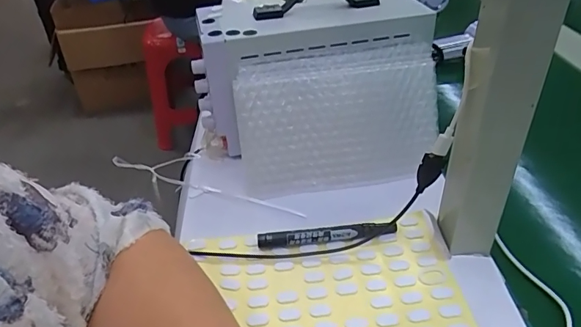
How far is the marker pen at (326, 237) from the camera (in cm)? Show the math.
Opposite edges: (257, 242), (396, 228)
Actual size parallel to the image plane ≈ 13.1 cm
Size in the image = sqrt((396 - 257)^2 + (242 - 228)^2) = 140 px
Focal length ≈ 450 px
Distance from the camera = focal length * actual size / size in the image = 450 * 13.1 / 140 = 42.1 cm
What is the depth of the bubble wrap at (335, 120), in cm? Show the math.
Opposite edges: (238, 135), (437, 109)
Actual size parallel to the image plane ≈ 21.6 cm
Size in the image = sqrt((437 - 238)^2 + (135 - 109)^2) = 201 px
Distance from the camera = focal length * actual size / size in the image = 450 * 21.6 / 201 = 48.4 cm
